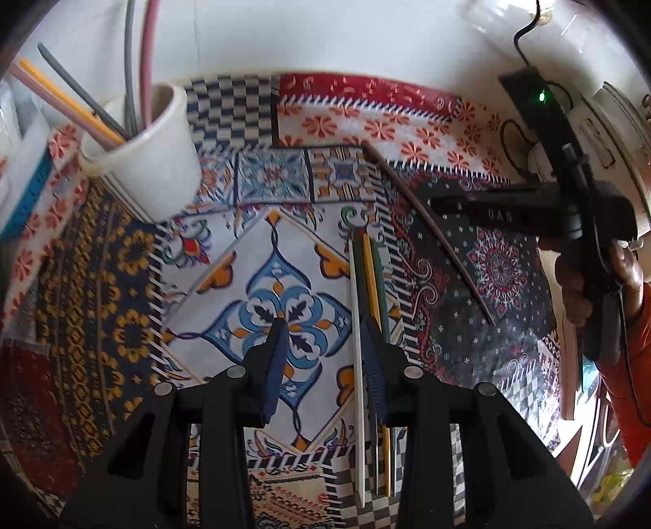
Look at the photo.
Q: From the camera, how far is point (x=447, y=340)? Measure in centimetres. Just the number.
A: 19.8
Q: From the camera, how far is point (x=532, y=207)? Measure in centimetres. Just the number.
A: 9.4
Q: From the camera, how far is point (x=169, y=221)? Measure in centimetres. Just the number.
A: 18.6
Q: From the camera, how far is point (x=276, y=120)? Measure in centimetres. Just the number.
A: 24.3
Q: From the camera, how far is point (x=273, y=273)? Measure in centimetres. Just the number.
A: 19.0
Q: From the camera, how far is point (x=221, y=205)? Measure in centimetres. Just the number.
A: 20.0
